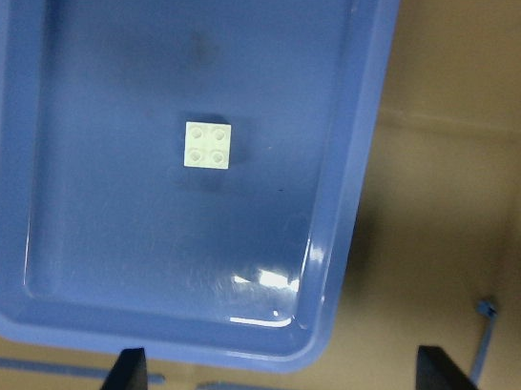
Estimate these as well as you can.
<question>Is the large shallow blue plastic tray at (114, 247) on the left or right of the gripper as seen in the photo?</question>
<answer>Left</answer>
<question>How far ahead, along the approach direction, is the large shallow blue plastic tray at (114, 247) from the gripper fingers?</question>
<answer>~19.0cm</answer>
